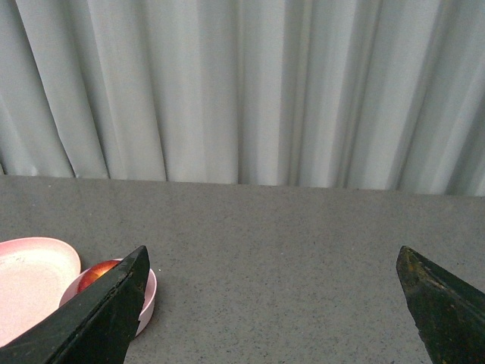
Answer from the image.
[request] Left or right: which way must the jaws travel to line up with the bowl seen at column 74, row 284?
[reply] Left.
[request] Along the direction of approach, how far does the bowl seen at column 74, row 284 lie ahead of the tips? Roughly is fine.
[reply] 20 centimeters.
